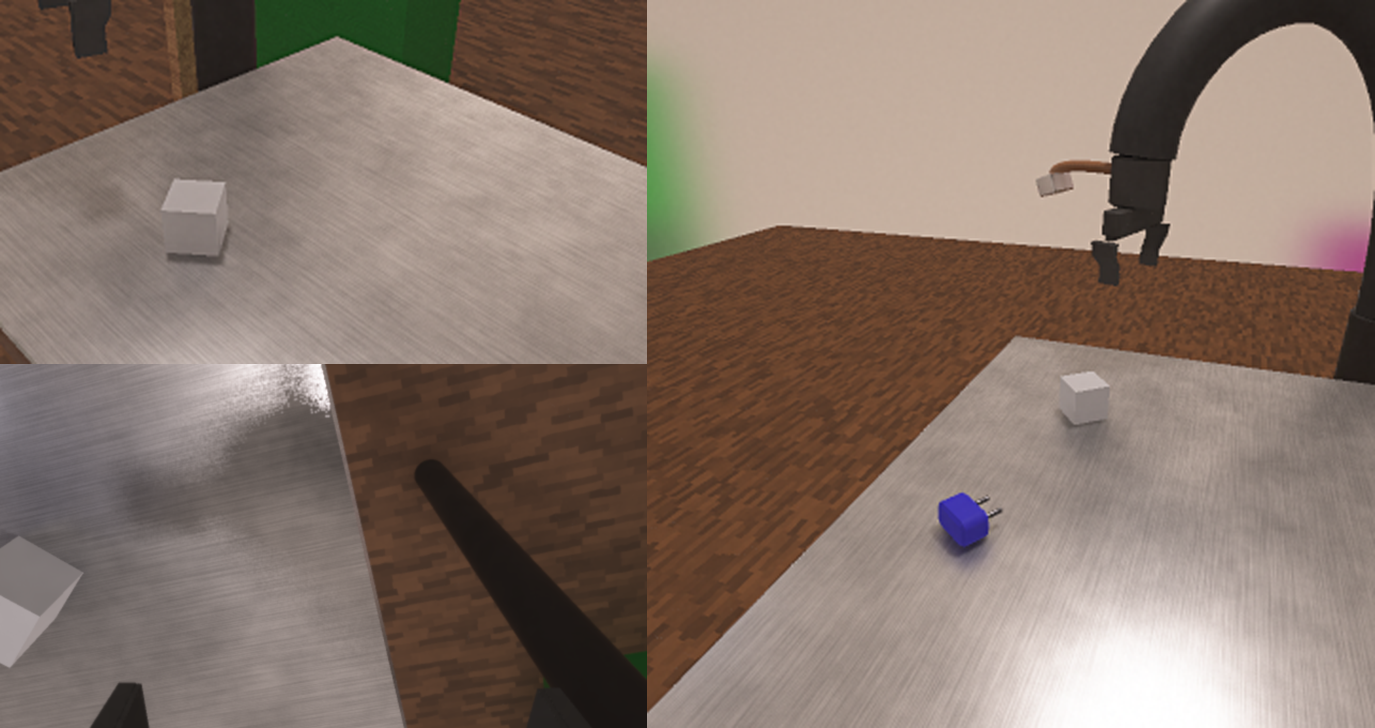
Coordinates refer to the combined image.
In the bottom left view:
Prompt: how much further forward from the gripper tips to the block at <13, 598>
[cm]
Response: Around 7.9 cm

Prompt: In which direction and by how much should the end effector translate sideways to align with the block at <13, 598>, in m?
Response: Left by 0.151 m

